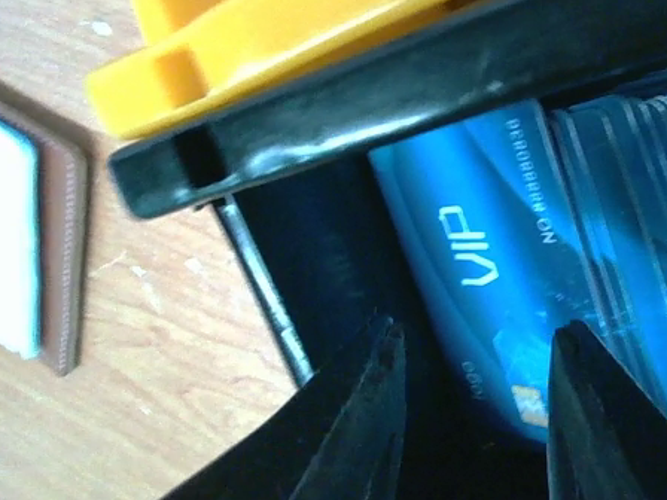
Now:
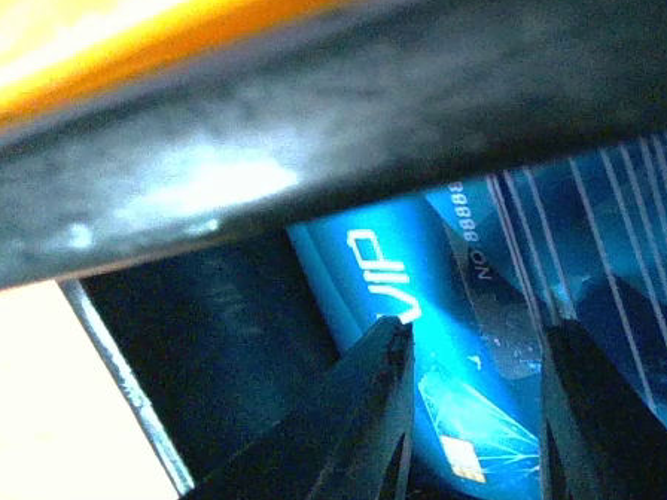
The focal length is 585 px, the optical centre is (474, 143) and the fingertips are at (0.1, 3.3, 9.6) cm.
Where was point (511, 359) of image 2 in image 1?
[571, 311]
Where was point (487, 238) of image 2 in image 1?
[552, 209]
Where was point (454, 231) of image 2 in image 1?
[525, 203]
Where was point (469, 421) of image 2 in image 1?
[536, 370]
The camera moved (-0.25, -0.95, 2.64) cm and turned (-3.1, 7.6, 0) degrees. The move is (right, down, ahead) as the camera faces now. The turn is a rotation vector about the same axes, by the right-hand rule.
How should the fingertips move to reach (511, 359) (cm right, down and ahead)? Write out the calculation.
Match in image 1: (571, 311)
Lens distortion: small
With the camera's turn undone = (571, 311) rotated by (3.1, -7.6, 0) degrees = (492, 275)
Shift in y = 275 - 359 = -84 px
Pixels from centre = 275 - 143 = 132 px
Depth = (focal length · move down - pixels from centre · move ahead) / shift = (585 · (-0.95) - 132 · 2.64) / (-84) = (-555.75 - 348.48) / (-84) = -904.23 / (-84) = 10.8 cm
Right of the camera = (x - centre x) · depth / focal length = (511 - 474) · 10.8 / 585 = 0.7 cm
Down from the camera = (y - centre y) · depth / focal length = (359 - 143) · 10.8 / 585 = 4.0 cm
Offset = (right, down, depth) - fingertips = (0.7, 4.0, 10.8) - (0.1, 3.3, 9.6) = (0.6, 0.7, 1.2) cm
Would the fingertips close on that exact spot? maybe
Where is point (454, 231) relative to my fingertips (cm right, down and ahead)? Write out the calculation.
Match in image 1: (525, 203)
Lens distortion: small
With the camera's turn undone = (525, 203) rotated by (3.1, -7.6, 0) degrees = (447, 171)
Shift in y = 171 - 231 = -60 px
Pixels from centre = 171 - 143 = 28 px
Depth = (focal length · move down - pixels from centre · move ahead) / shift = (585 · (-0.95) - 28 · 2.64) / (-60) = (-555.75 - 73.92) / (-60) = -629.67 / (-60) = 10.5 cm
Right of the camera = (x - centre x) · depth / focal length = (454 - 474) · 10.5 / 585 = -0.4 cm
Down from the camera = (y - centre y) · depth / focal length = (231 - 143) · 10.5 / 585 = 1.6 cm
Offset = (right, down, depth) - fingertips = (-0.4, 1.6, 10.5) - (0.1, 3.3, 9.6) = (-0.5, -1.7, 0.9) cm
Would the fingertips close on that exact spot? no
